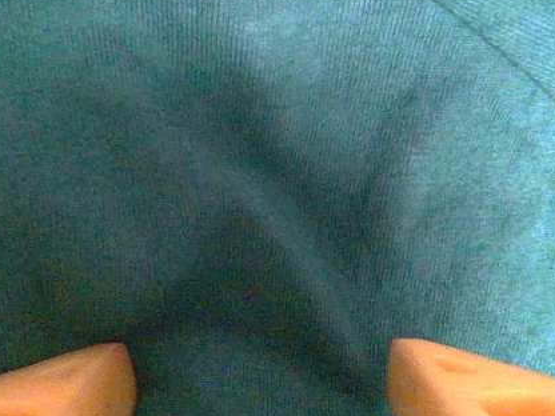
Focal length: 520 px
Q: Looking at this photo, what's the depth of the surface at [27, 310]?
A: Looks like 8.5cm.
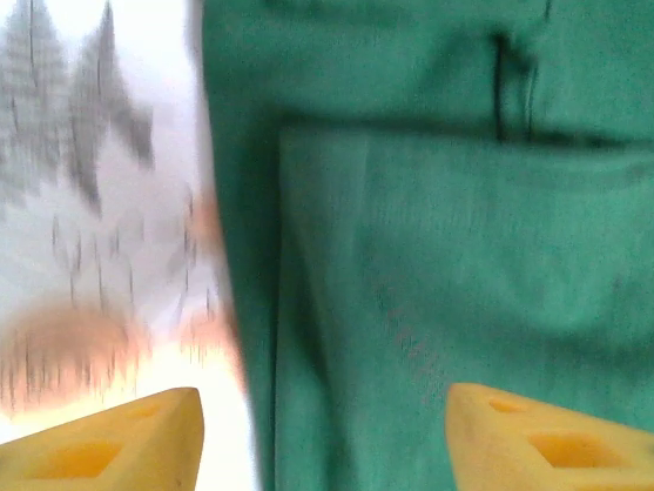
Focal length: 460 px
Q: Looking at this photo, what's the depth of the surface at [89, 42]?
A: Looks like 12.7cm.
